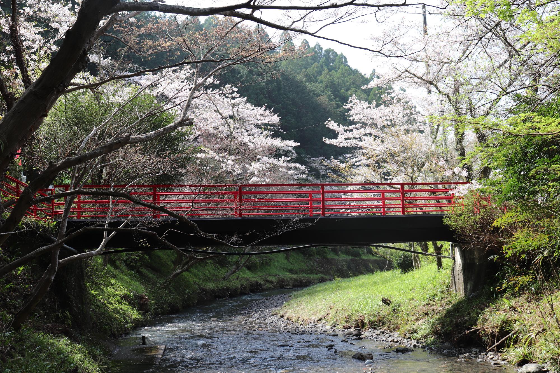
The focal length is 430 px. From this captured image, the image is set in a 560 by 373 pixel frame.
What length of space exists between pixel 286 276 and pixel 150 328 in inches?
802

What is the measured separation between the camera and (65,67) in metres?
4.77

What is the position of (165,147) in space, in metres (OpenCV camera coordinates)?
(-4.82, -1.64, 17.98)

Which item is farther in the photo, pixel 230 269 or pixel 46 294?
pixel 230 269

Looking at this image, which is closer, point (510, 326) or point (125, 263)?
point (510, 326)

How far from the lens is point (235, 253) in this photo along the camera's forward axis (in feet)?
30.3

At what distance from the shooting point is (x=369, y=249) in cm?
5094

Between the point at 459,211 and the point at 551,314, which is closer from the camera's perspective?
the point at 551,314

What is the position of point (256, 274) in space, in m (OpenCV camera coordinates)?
(-1.84, 7.04, 33.91)

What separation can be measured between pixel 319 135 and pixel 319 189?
14.2 meters

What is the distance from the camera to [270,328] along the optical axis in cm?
1675

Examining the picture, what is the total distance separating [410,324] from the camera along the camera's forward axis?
13766 millimetres

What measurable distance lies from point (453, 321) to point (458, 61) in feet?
25.9

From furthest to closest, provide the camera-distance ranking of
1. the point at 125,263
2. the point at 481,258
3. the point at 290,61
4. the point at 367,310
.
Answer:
1. the point at 290,61
2. the point at 125,263
3. the point at 367,310
4. the point at 481,258

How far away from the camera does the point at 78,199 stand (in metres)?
13.8

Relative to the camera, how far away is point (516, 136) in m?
7.56

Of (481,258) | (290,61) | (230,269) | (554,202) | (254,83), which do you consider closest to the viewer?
(554,202)

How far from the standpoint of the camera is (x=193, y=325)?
677 inches

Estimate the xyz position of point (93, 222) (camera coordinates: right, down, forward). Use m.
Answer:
(-5.01, 0.98, 11.45)

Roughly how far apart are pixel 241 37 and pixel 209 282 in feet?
65.9

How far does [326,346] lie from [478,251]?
17.8 feet

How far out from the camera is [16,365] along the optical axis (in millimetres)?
6719

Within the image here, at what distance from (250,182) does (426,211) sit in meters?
10.5
